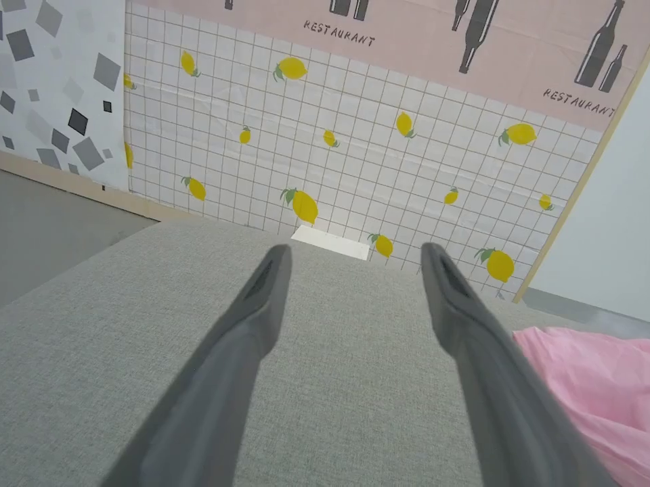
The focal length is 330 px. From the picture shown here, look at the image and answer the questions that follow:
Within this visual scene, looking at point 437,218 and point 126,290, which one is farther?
point 437,218

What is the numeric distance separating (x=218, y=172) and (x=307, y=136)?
1.001 feet

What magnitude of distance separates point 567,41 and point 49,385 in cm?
103.3

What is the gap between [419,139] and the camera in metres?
0.85

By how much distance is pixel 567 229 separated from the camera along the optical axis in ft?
3.36

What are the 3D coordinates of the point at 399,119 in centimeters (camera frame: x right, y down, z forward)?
(19.3, -32.3, 84.4)

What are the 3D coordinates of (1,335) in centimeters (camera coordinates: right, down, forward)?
(-24.5, 7.0, 25.6)

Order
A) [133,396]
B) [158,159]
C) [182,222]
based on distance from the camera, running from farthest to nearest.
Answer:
[158,159] → [182,222] → [133,396]

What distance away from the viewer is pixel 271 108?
90.2cm

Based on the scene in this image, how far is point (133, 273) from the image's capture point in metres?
0.36

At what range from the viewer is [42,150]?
3.708 feet

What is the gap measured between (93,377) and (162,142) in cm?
93.2

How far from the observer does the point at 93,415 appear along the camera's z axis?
0.715 ft

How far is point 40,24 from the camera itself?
3.053 feet

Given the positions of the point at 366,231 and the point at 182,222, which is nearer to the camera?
the point at 182,222

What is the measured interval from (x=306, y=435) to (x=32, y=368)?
7.78 inches

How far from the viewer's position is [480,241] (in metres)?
0.93

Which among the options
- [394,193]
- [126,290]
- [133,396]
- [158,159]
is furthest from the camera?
[158,159]

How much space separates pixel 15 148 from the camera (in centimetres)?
115.4

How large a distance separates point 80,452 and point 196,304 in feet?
0.47

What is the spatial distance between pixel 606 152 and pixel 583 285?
45.5 centimetres

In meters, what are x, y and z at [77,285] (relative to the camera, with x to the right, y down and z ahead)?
(-0.235, 0.039, 0.323)

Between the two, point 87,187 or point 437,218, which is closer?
point 437,218
